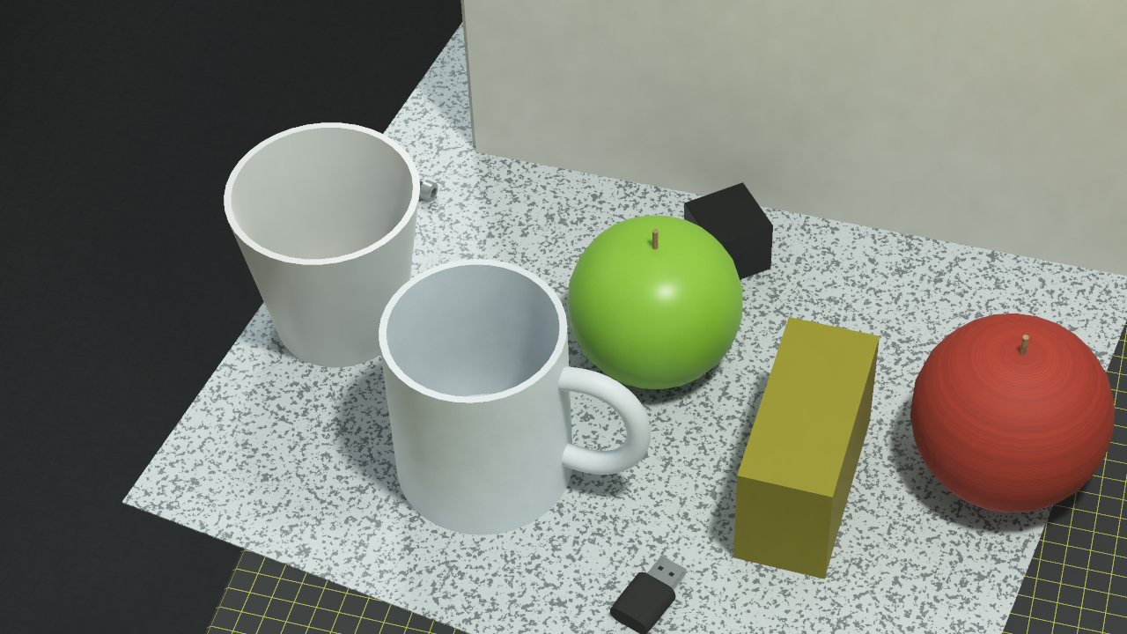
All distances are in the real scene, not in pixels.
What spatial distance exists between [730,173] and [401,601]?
265mm

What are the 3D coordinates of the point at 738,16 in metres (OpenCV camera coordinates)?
(0.075, -0.129, 1.015)

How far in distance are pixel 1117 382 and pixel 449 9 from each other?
1.381m

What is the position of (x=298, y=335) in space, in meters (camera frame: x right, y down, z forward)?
(-0.116, 0.008, 1.027)

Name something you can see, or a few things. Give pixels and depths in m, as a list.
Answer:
- block [805, 447]: 0.936 m
- mug [498, 435]: 0.932 m

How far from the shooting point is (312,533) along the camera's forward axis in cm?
98.5

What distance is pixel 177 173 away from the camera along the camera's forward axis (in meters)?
2.183

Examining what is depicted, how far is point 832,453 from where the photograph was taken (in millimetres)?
933

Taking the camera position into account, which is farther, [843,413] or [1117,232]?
[1117,232]

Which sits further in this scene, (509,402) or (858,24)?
(858,24)

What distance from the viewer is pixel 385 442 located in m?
1.015

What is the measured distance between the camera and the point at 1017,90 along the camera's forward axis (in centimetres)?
100.0

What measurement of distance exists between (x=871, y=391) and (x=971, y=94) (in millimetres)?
136

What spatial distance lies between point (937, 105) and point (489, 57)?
8.10 inches

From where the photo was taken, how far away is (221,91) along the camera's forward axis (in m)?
2.252

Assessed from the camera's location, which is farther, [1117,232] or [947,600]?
[1117,232]

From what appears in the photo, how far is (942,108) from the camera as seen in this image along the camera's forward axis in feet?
3.349

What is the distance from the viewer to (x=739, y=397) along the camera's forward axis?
3.363 ft
